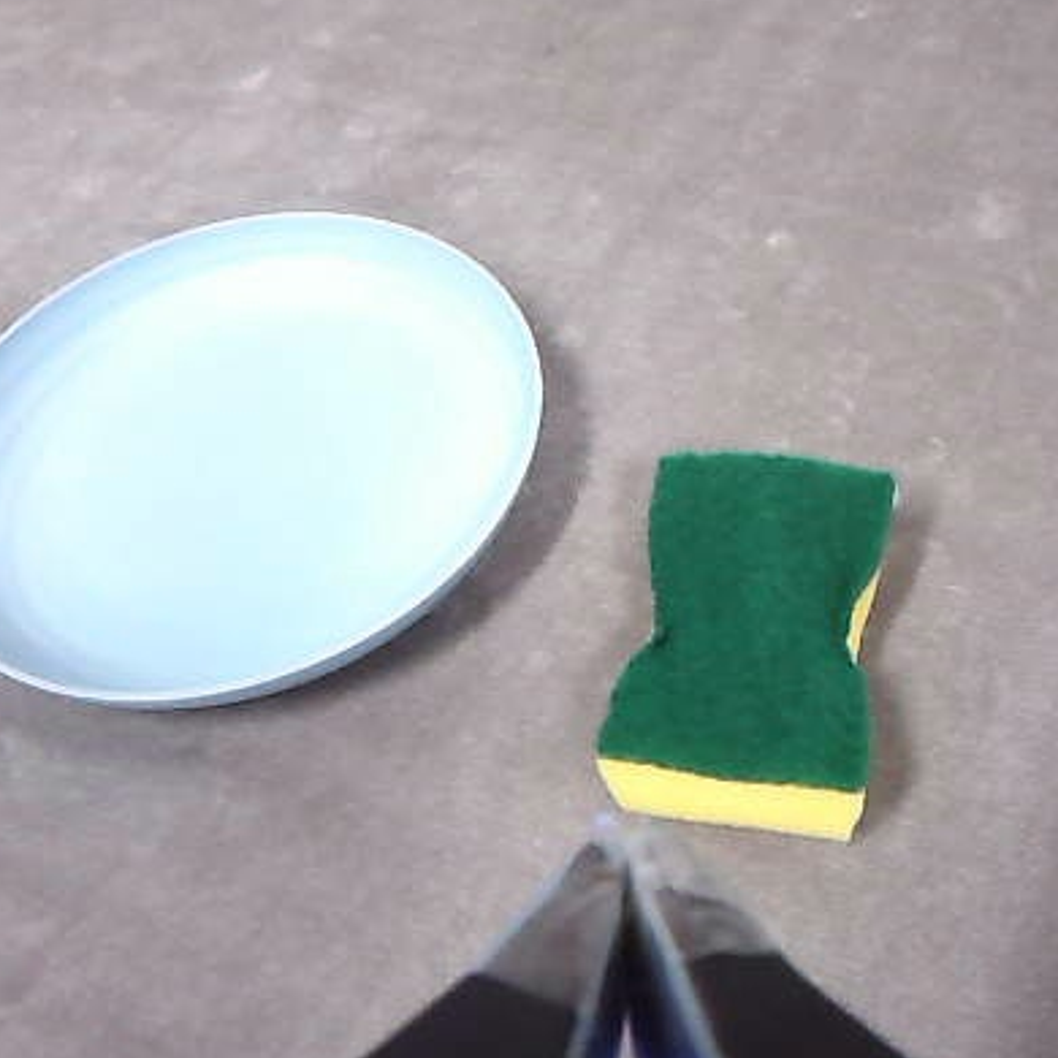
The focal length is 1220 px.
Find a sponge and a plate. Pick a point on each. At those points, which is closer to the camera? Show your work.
Sponge: pixel (736, 725), depth ≈ 29.9 cm
Plate: pixel (231, 459), depth ≈ 40.0 cm
Depths: 29.9 < 40.0
Closer to the camera: sponge
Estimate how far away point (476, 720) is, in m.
0.346
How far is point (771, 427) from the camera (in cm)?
39.2
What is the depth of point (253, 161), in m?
0.496
